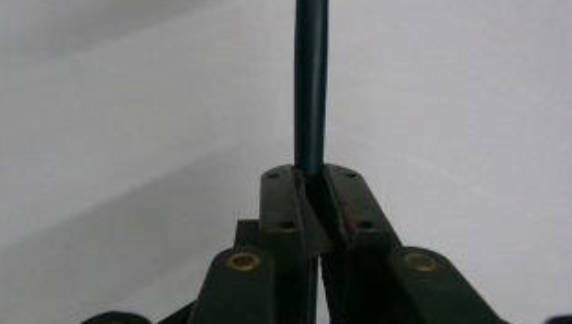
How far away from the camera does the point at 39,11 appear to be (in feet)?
0.462

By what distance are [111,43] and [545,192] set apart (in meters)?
0.197

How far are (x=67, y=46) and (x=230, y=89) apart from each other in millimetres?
60

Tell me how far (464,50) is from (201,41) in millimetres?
122

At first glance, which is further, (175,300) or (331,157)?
(331,157)

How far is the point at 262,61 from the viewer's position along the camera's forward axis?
162 mm

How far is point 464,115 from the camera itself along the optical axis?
0.604ft

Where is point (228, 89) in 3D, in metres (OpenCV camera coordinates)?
(-0.022, -0.028, 0.155)

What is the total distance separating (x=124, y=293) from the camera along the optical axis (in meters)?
0.127

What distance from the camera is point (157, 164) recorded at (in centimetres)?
14.0

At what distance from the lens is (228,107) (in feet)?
0.502

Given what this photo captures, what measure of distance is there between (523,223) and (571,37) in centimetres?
10.7

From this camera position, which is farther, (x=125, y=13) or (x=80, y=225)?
(x=125, y=13)

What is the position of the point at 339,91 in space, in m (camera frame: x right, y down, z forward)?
(0.022, -0.029, 0.168)

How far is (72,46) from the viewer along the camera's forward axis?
14.1cm

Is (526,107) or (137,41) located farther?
(526,107)

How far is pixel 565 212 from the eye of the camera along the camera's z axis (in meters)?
0.188

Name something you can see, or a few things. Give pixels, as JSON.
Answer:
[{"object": "slim dark brush", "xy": [309, 80]}]
